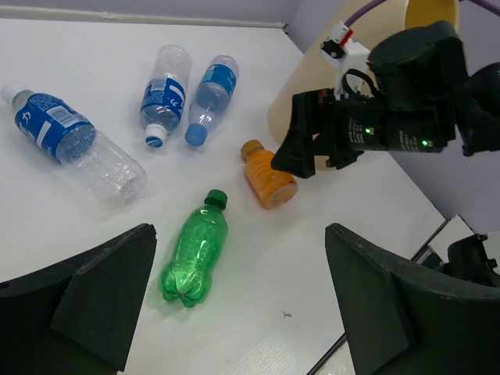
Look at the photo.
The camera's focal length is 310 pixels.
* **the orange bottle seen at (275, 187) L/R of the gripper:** right
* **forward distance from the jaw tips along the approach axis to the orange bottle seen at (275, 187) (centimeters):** 21.7
